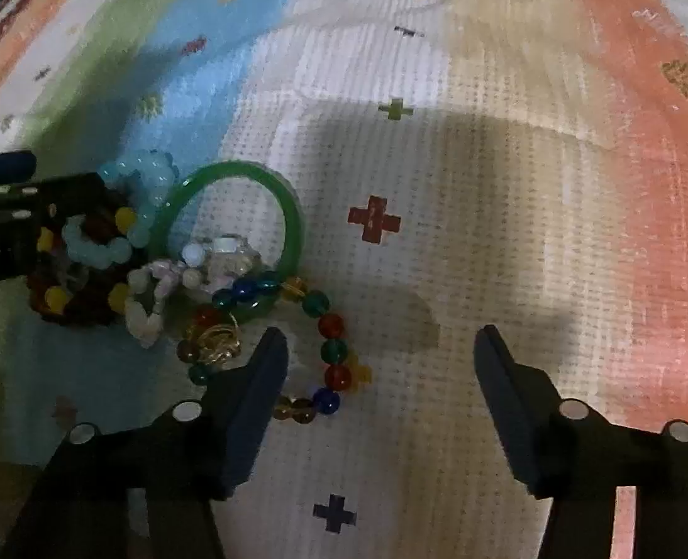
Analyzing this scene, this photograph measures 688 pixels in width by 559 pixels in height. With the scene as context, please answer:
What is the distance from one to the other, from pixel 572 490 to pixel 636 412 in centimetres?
10.6

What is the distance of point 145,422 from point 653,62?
35.3cm

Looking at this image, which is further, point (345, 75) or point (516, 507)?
point (345, 75)

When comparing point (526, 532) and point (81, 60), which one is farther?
point (81, 60)

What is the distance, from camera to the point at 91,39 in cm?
23.6

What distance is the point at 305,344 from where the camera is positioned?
0.477ft

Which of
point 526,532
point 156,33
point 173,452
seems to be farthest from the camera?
point 156,33

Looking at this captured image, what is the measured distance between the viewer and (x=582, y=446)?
0.061m

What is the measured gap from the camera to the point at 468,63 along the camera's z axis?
6.68 inches

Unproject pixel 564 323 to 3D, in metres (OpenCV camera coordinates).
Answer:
(0.085, 0.019, 0.133)

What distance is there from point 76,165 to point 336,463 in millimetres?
220

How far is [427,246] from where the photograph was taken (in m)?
0.148

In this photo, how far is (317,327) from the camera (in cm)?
14.6

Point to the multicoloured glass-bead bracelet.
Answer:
(326, 329)

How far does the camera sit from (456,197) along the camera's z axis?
153 millimetres

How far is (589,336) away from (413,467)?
0.085 metres

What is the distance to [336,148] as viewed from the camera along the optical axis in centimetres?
16.5

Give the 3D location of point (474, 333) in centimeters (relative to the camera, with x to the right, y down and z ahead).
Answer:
(4.8, 2.1, 13.7)
